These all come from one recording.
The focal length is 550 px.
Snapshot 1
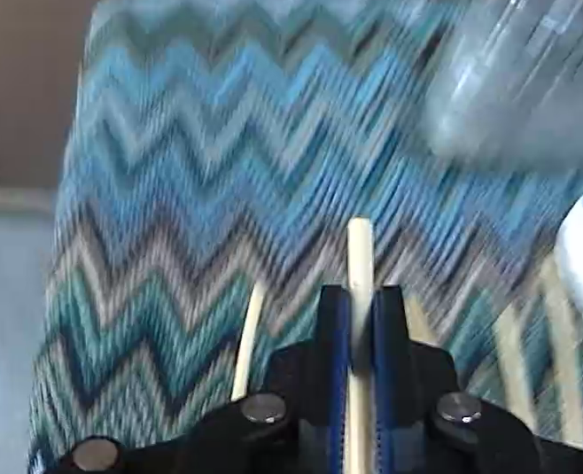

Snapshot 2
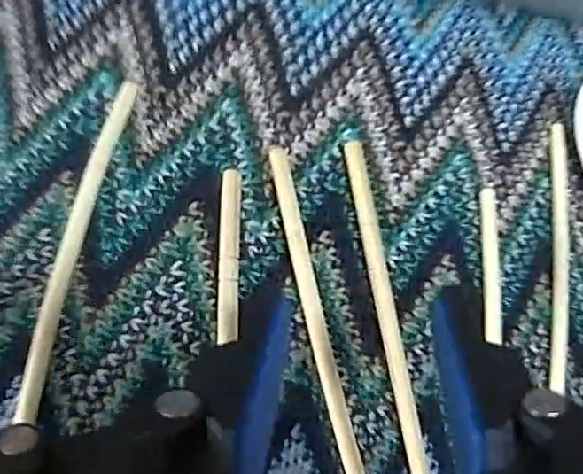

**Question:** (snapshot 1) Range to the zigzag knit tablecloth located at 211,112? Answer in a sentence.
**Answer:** Judging by eye, the zigzag knit tablecloth located at 211,112 is 31.9 cm from the camera.

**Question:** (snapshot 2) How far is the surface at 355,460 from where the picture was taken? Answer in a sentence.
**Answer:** Seen from the camera, the surface at 355,460 lies at a depth of 16.2 cm.

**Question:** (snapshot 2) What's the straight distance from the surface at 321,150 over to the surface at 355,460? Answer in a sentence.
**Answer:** The straight-line distance between the surface at 321,150 and the surface at 355,460 is 10.2 cm.

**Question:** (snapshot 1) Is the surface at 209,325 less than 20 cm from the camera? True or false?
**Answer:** false

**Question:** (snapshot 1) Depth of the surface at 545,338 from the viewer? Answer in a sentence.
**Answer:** The z-distance from the camera to the surface at 545,338 is 27.8 cm.

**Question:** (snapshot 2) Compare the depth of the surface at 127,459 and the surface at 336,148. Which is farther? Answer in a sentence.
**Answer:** Looking at the surface at 127,459 and the surface at 336,148, the one further back is the surface at 336,148.

